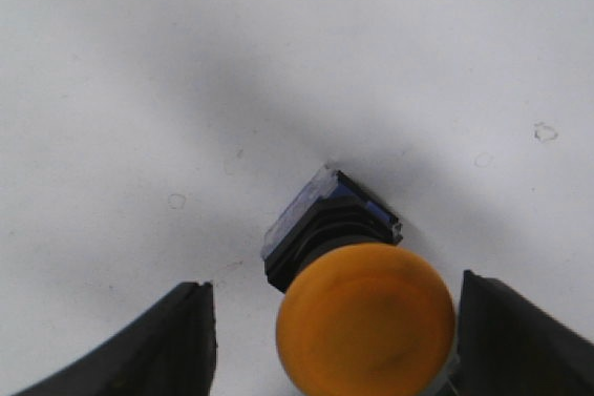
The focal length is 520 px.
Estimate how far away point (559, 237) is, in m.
0.195
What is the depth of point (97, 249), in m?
0.171
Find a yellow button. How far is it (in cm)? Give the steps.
Position in the image: (364, 332)
Opposite edges: (277, 328), (453, 328)
Apparent span = 453 - 277 = 176 px
Physical span ≈ 3.8 cm
Distance from the camera = focal length · physical span / apparent span = 520 · 3.8 / 176 = 11.2 cm
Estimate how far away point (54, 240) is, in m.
0.168
